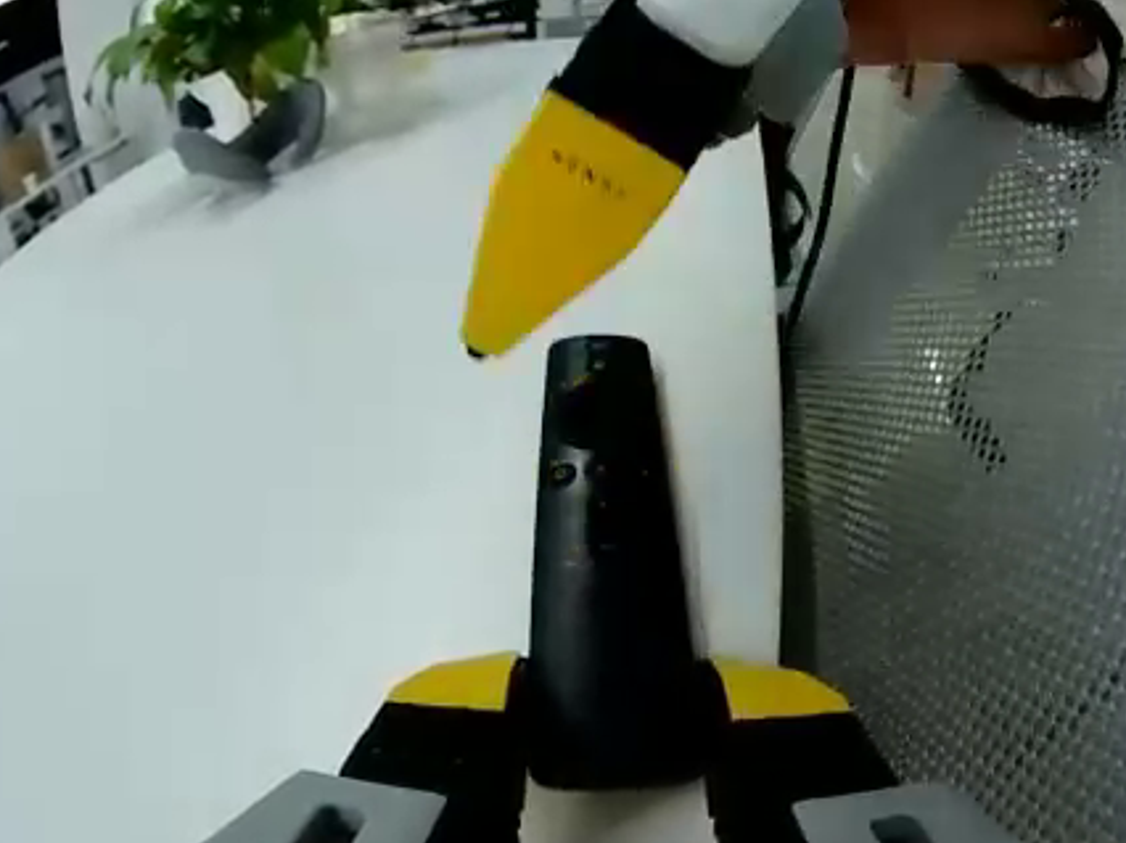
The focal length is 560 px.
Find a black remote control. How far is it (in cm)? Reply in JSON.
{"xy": [614, 677], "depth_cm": 10.2}
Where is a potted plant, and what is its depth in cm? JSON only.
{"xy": [252, 17], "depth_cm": 38.6}
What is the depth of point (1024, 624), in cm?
9.7
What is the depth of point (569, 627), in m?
0.111
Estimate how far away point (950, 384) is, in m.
0.148
